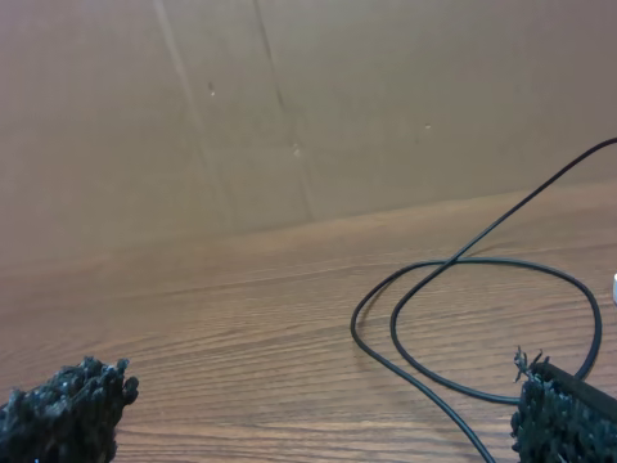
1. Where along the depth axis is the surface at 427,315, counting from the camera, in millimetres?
~393 mm.
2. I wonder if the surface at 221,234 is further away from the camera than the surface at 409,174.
Yep.
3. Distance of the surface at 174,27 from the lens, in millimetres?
~573 mm.
